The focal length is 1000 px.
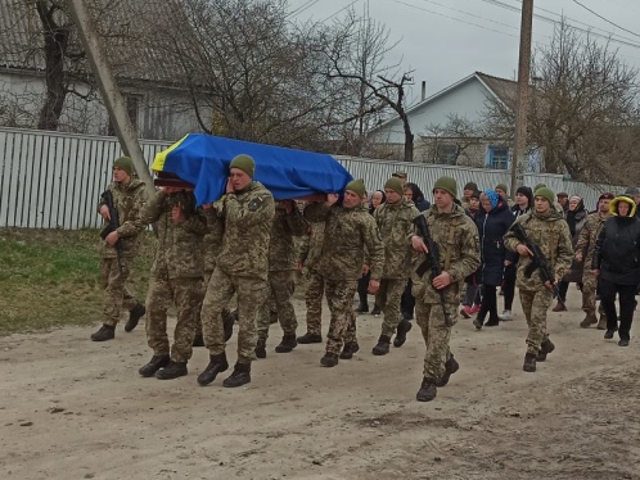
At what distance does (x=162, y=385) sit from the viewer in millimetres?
8933

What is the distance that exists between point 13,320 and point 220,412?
17.0ft

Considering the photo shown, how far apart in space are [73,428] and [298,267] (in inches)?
191

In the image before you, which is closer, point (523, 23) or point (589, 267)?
point (589, 267)

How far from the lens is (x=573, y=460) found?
7092 mm

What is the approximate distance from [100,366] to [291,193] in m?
2.63

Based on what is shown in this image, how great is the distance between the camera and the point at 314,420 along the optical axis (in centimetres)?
795

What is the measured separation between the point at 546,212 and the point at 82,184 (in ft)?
33.6

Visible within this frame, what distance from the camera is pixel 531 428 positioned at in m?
8.09

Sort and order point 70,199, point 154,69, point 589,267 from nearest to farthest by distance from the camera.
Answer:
point 589,267 < point 70,199 < point 154,69

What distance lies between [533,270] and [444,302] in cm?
289

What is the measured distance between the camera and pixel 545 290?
449 inches

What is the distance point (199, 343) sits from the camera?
10.5 metres

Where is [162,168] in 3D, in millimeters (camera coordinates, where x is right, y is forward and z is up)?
(-1423, 9023, 648)

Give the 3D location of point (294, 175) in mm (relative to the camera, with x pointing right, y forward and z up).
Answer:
(-268, 10679, 698)

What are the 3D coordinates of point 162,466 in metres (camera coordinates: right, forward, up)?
(-1.00, 6.45, -1.43)

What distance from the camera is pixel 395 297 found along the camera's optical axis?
11.6 m

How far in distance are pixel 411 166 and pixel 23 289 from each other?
50.7ft

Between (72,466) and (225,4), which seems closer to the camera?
(72,466)

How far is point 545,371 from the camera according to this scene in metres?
10.9

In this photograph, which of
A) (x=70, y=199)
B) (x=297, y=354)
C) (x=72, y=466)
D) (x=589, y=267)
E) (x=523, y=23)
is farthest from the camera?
(x=523, y=23)

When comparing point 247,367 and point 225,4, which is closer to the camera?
point 247,367

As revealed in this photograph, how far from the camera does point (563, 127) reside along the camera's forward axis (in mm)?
37037
